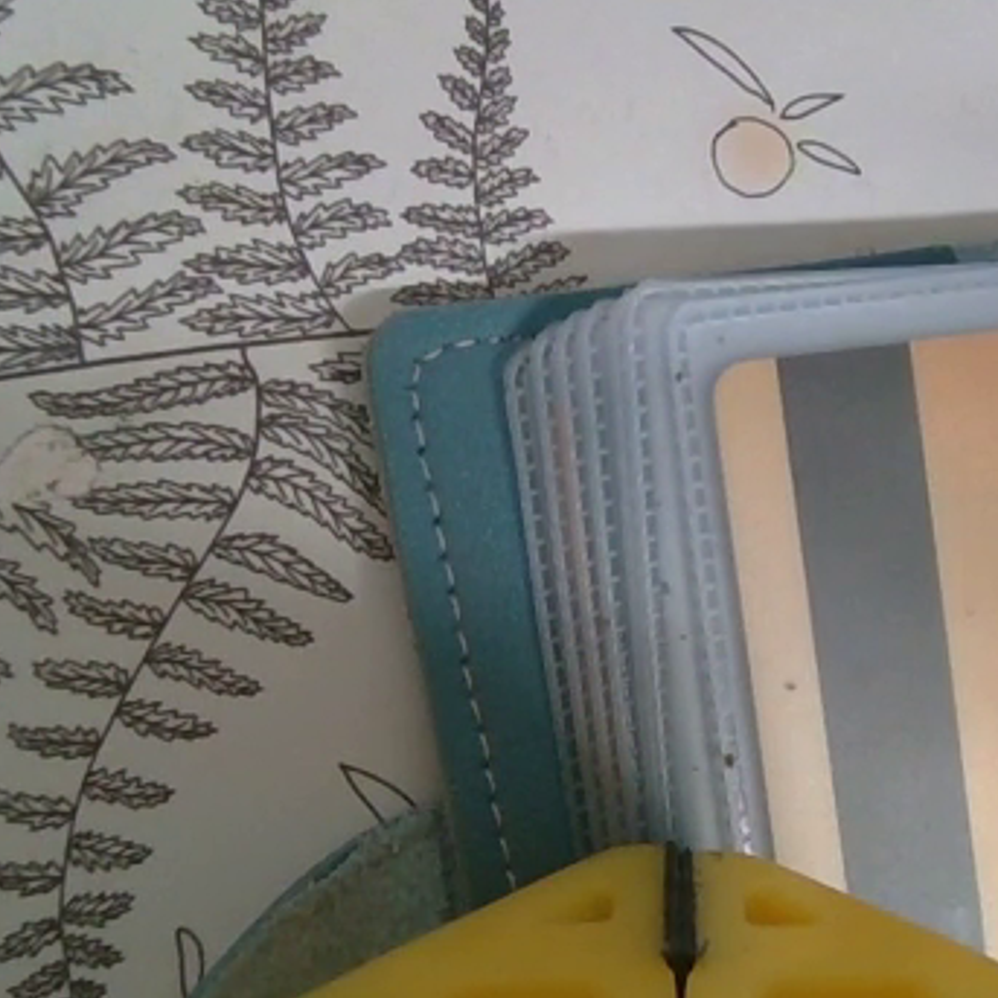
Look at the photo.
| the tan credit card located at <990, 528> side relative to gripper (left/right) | Right |
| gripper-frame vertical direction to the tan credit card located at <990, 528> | Up |
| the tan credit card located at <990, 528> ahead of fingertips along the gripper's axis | 2.0 centimeters |
